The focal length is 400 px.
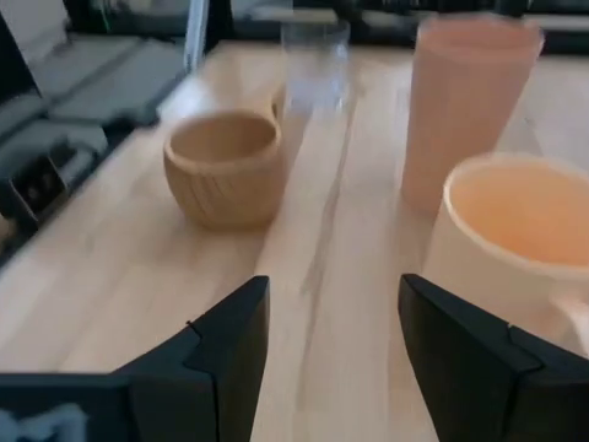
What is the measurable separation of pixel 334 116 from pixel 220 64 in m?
0.224

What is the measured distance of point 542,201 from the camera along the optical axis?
0.219 metres

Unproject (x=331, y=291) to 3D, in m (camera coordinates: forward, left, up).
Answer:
(0.265, -0.025, -0.047)

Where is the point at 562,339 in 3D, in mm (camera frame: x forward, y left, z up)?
(162, -111, -49)

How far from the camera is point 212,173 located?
26.5 centimetres

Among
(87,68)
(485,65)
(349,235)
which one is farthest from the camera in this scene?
(87,68)

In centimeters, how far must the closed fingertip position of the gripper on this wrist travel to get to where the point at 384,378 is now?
13.6

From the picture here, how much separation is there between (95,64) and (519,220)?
10.742ft

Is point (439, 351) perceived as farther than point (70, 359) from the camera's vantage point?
No

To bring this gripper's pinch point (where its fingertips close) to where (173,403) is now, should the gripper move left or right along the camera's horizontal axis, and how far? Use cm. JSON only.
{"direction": "left", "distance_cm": 2.4}

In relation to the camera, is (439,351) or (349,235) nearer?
(439,351)

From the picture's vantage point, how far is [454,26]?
278 millimetres

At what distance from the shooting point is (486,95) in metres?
0.243

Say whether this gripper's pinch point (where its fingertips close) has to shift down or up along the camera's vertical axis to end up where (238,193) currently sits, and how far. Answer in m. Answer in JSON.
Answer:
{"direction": "up", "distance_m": 0.038}

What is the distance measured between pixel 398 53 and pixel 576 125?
0.262 m

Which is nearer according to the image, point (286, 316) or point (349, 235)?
point (286, 316)

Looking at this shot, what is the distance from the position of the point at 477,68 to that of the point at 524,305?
0.460 ft

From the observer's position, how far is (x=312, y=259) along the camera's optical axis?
0.287 meters

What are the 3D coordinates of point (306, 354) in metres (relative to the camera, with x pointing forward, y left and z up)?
(0.232, -0.007, -0.078)

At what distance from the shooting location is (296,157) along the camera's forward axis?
0.385 m

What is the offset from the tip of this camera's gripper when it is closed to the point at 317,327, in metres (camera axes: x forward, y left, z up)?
(0.136, -0.003, -0.047)

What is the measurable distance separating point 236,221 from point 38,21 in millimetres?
3482

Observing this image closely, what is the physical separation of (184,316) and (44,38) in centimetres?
353.4

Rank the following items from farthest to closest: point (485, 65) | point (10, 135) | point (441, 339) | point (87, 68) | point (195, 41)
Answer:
point (87, 68), point (10, 135), point (195, 41), point (485, 65), point (441, 339)

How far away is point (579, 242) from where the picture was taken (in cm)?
20.6

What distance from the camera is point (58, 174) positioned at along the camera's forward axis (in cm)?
32.9

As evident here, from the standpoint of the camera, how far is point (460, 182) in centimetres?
21.1
